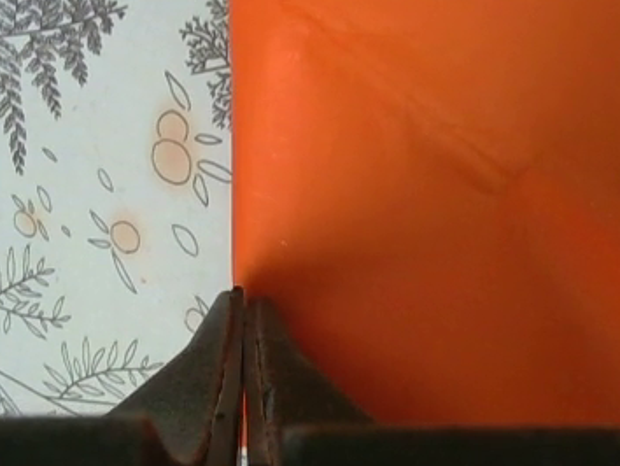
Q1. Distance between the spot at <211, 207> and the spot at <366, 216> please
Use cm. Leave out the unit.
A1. 3.8

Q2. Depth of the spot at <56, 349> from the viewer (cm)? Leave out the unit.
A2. 18.3

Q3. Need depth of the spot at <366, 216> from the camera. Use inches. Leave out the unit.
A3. 5.1

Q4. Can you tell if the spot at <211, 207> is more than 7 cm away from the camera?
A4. yep

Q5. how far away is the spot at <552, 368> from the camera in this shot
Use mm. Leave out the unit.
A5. 125

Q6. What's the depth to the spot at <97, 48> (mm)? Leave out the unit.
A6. 153

